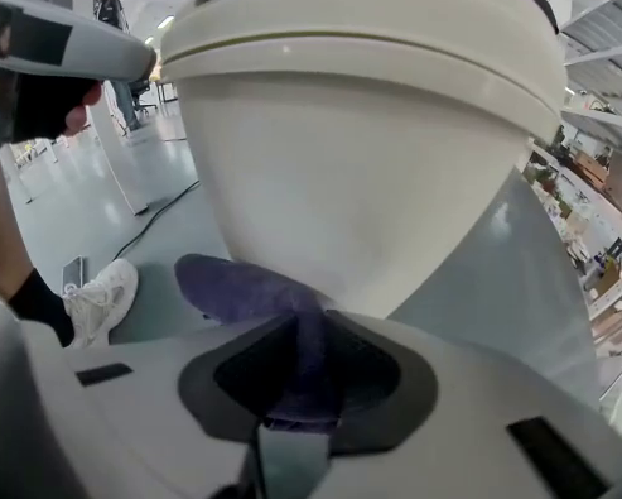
Question: Is the spot at (158, 310) more distant from the camera than 200 mm? Reply YES or NO.
Answer: YES

Question: depth from camera for the spot at (177, 119)
Answer in millimeters.
Answer: 1482 mm

Question: Please report the distance between the lens and the spot at (167, 219). Answer in millimeters.
Answer: 507 mm

Question: How far does the camera sit from the spot at (140, 135)? Answer in millimeters.
Answer: 1136 mm

Question: Tell me the distance from the viewpoint to the spot at (155, 250). Answer in millimeters.
Answer: 427 mm

Question: Order the spot at (443, 321) and the spot at (141, 134) by distance to the camera: which is closest?
Answer: the spot at (443, 321)

